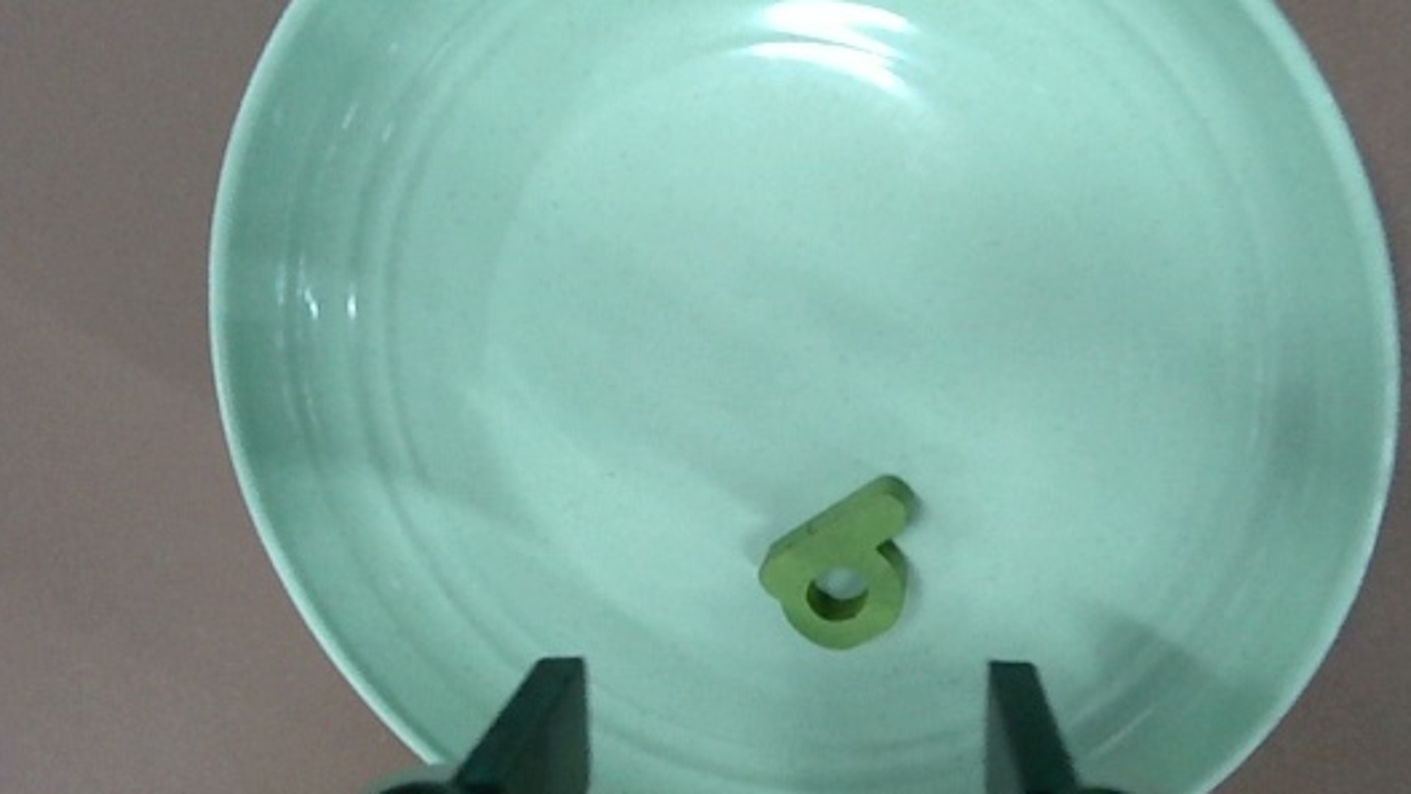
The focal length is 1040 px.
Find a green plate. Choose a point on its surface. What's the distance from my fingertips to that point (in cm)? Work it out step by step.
Where the fingertips would meet: pixel (782, 745), depth ≈ 16.4 cm
Green plate: pixel (412, 105), depth ≈ 18.2 cm
Forward = object depth - fingertip depth = 18.2 - 16.4 = 1.8 cm
Right of the fingertips ≈ -6.6 cm
Down from the fingertips ≈ -10.6 cm
Distance = sqrt(forward^2 + right^2 + down^2) = sqrt(1.8^2 + (-6.6)^2 + (-10.6)^2) = 12.6 cm
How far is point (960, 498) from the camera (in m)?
0.191
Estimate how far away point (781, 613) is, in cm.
20.3
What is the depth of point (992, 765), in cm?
14.6
